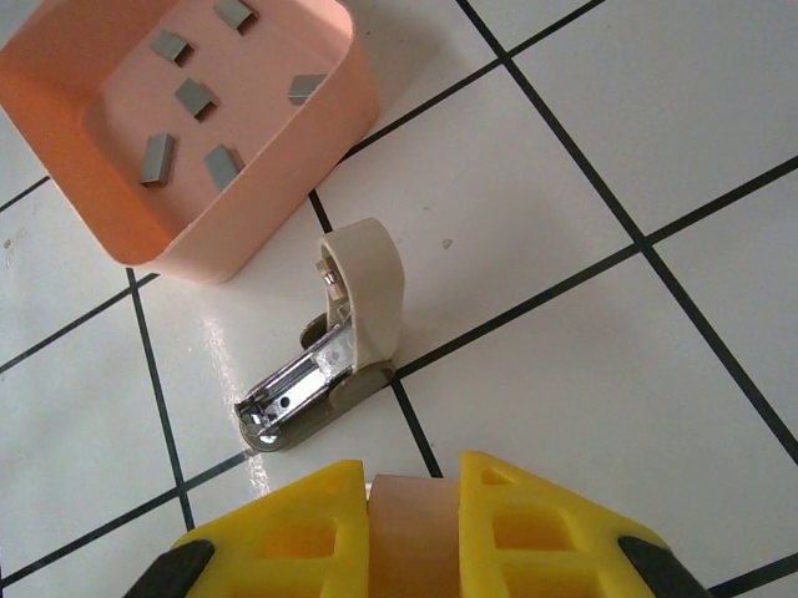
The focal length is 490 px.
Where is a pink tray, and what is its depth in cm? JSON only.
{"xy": [287, 187], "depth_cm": 20.1}
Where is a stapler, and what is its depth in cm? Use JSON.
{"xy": [334, 361], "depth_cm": 17.0}
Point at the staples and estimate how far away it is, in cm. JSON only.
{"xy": [193, 96], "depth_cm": 25.3}
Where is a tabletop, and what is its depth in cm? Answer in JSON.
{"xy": [599, 374], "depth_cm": 16.3}
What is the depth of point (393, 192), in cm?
20.6
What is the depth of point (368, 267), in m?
0.12
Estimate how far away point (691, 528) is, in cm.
14.4
